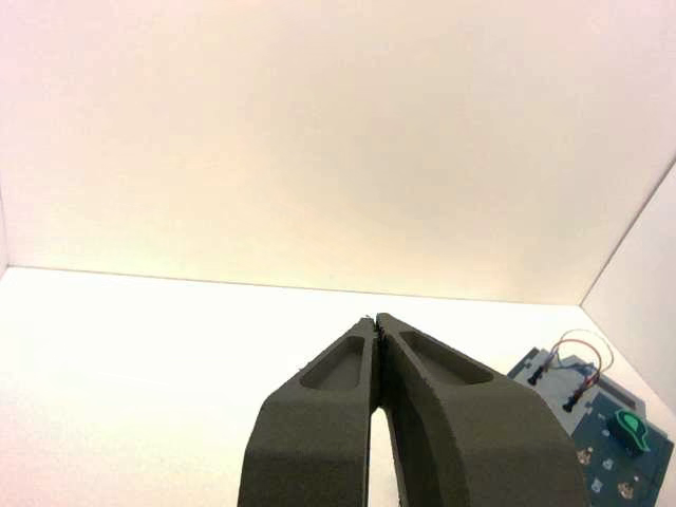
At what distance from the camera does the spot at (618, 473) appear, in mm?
About 565 mm.

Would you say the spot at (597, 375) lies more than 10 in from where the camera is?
Yes.

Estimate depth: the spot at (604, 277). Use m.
About 0.983 m.

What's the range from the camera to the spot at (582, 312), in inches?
About 39.9 in.

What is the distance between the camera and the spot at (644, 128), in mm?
About 791 mm.

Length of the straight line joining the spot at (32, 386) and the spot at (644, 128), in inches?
About 40.3 in.

